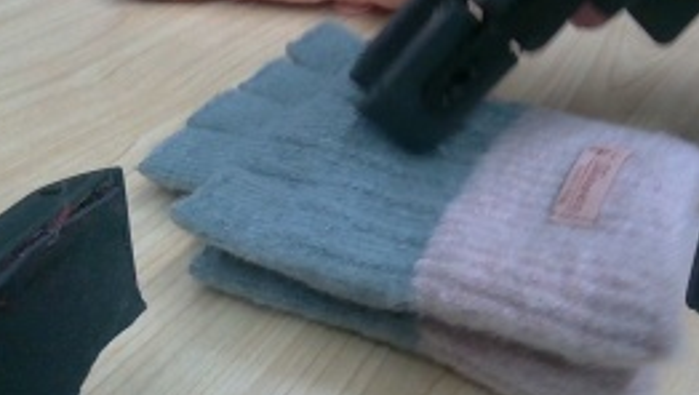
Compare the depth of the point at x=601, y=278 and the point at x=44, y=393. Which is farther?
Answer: the point at x=601, y=278
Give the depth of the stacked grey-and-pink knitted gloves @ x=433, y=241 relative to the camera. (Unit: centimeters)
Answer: 14cm
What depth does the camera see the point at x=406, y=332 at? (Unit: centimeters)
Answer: 14cm
